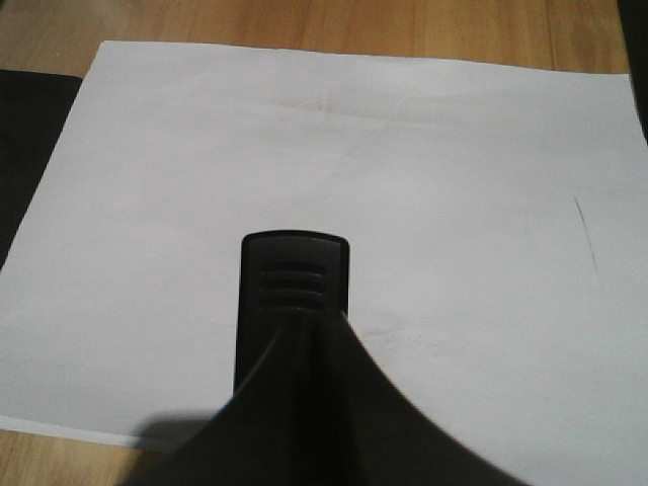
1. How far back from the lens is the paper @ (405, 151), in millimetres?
It's 250 millimetres away.
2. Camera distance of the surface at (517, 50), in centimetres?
It's roughly 28.0 centimetres from the lens.
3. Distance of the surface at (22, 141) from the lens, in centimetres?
27.0 centimetres.
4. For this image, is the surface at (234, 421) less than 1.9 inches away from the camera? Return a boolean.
false
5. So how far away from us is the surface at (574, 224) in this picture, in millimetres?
Close to 226 millimetres.
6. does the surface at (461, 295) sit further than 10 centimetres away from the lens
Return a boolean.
true
